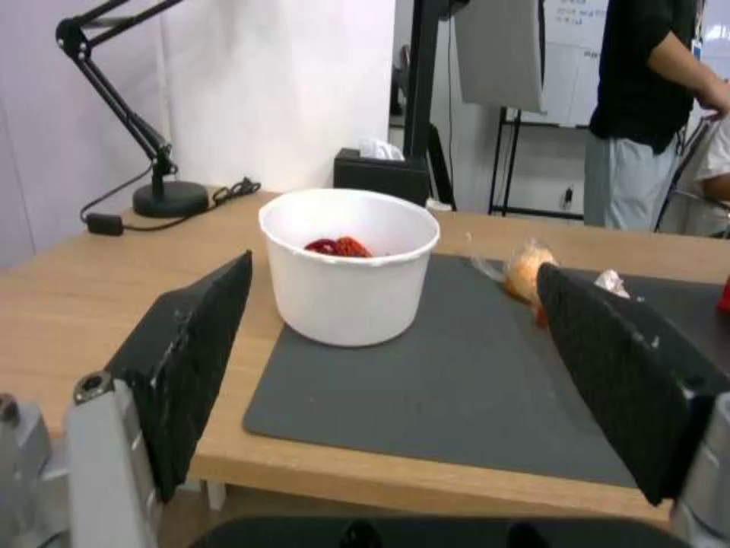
Measured point to point, the bowl @ (350, 267) and the surface at (118, 431) are 317 mm apart.
The range from the camera to the surface at (568, 394) is 387 mm.
The distance between the camera and the surface at (475, 498) comes out to 301 mm.
Of the surface at (358, 48) and the bowl @ (350, 267), the camera is closer to the bowl @ (350, 267).
